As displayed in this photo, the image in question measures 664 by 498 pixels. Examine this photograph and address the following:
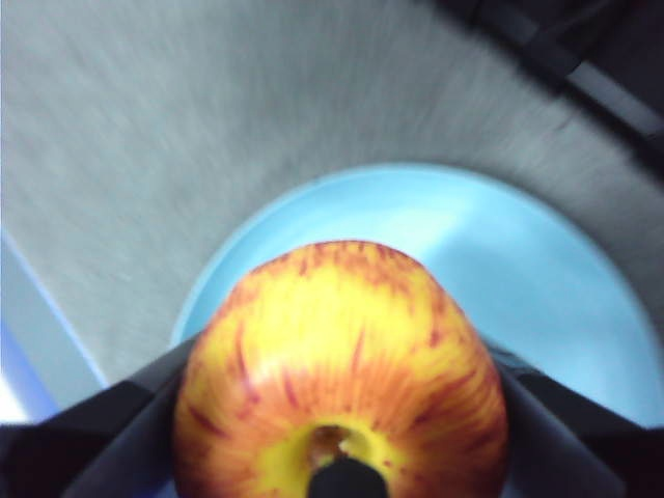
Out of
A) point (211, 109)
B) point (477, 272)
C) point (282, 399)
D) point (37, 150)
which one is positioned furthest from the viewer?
point (37, 150)

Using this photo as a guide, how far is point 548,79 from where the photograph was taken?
0.703 ft

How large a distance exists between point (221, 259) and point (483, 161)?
5.14 inches

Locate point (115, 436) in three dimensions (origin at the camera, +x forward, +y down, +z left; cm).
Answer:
(7.8, 3.1, 3.7)

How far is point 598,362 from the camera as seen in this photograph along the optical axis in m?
0.188

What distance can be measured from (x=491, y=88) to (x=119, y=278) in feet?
0.706

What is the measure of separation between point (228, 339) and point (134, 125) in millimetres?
227

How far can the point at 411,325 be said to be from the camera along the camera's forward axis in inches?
3.18

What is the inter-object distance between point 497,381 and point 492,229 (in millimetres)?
121

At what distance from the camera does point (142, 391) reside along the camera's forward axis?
0.091m

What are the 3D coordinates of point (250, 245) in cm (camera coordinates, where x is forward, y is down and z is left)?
(21.5, -0.1, 4.1)

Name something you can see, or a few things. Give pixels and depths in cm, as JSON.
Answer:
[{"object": "apple", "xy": [342, 375], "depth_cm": 7.6}]

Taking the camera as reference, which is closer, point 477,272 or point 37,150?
point 477,272

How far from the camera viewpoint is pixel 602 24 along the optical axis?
0.205 m

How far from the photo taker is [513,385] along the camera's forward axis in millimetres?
99

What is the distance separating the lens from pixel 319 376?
0.249 feet

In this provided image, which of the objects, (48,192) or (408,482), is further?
(48,192)

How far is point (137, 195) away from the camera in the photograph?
26.0cm
